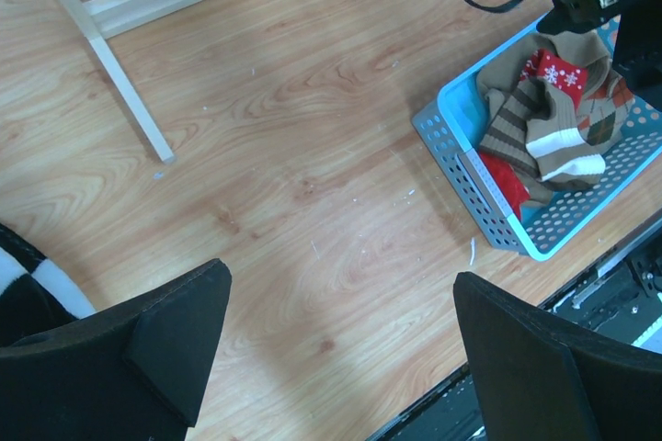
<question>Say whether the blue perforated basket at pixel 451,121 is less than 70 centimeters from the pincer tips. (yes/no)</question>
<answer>Yes.</answer>
